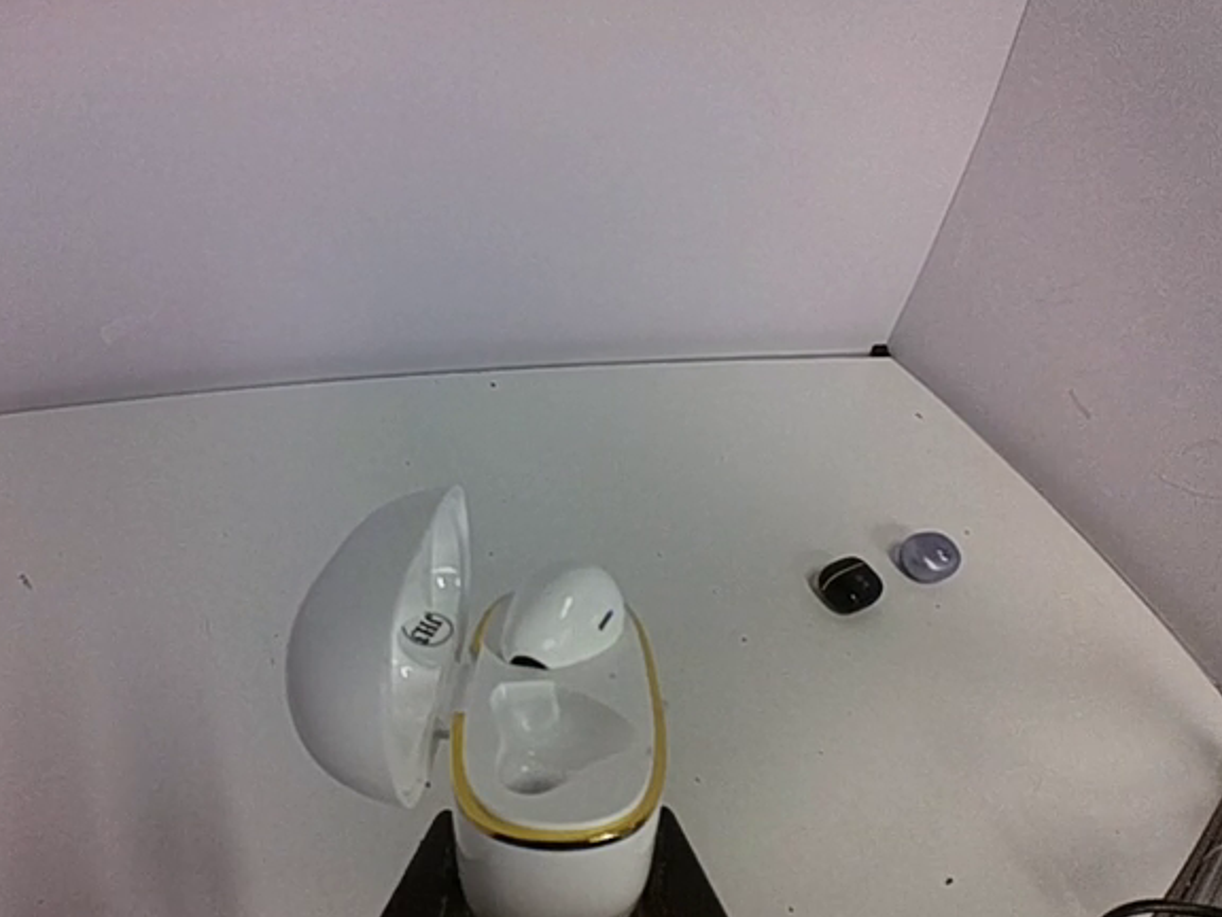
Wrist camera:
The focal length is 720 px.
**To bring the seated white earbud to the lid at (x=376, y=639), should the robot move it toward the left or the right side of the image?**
left

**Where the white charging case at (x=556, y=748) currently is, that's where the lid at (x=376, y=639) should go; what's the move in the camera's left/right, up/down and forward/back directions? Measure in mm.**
right by 21, down by 10, back by 7

